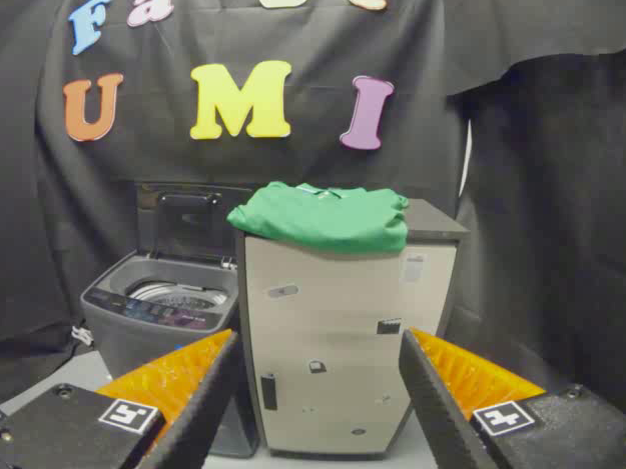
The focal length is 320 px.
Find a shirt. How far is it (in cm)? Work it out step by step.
Pixel: (323, 216)
Opposite edges: (229, 214), (408, 224)
Size in the image = √((408 − 229)² + (224 − 214)²) = 179 px
True size ≈ 29.0 cm
Distance from the camera = focal length × true size ÷ size in the image = 320 × 29.0 ÷ 179 = 51.8 cm
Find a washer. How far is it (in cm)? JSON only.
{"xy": [158, 315], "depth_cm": 55.0}
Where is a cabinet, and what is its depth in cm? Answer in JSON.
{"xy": [340, 345], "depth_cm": 55.4}
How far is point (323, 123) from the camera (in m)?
1.059
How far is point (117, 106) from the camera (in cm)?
97.6
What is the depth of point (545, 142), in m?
0.629
